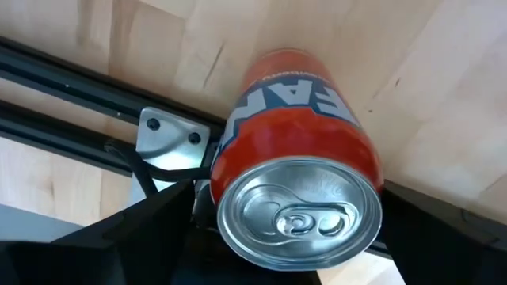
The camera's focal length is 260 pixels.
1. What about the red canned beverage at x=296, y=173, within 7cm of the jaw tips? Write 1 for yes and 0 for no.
1
